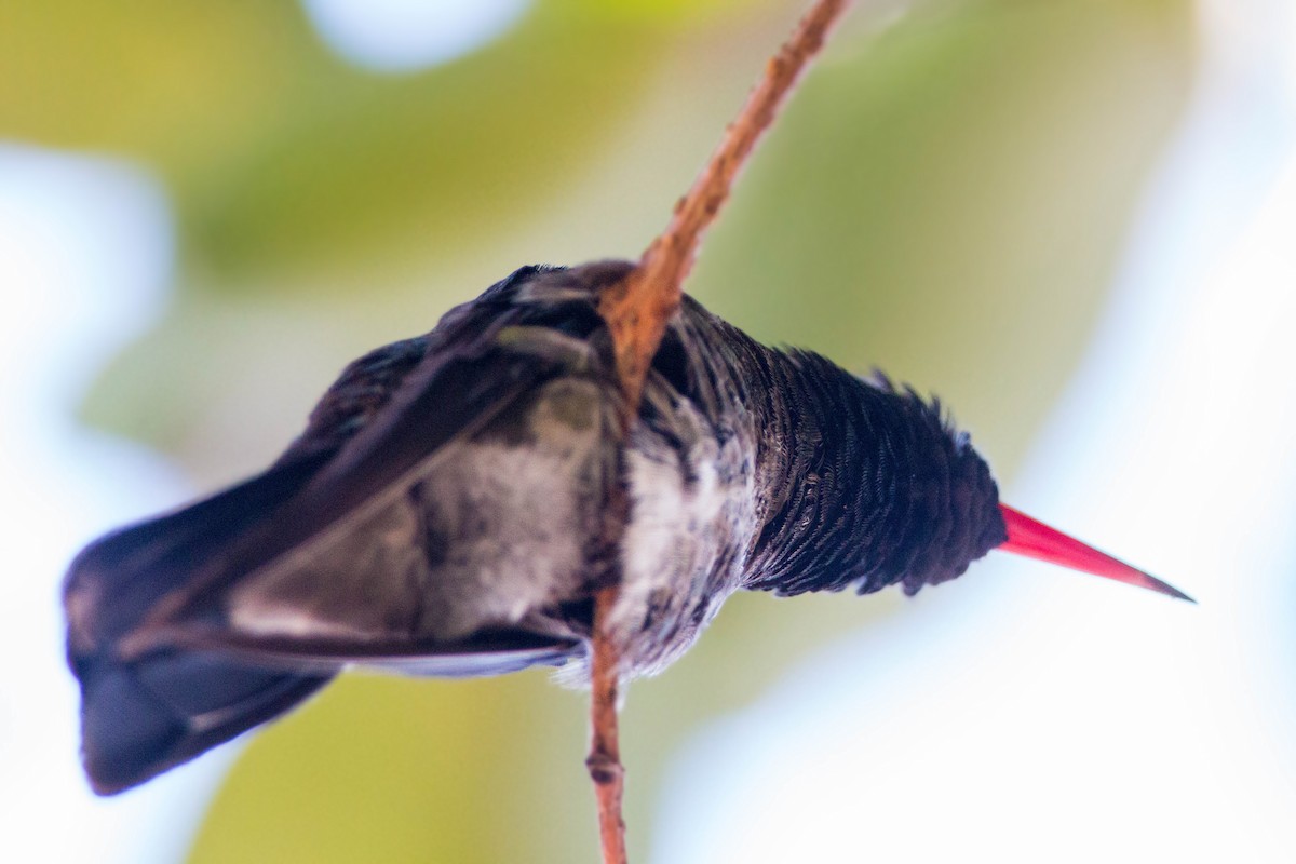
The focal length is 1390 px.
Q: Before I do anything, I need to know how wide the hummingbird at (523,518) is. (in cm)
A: 2.8 cm.
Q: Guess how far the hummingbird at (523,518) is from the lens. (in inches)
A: 4.1 in.
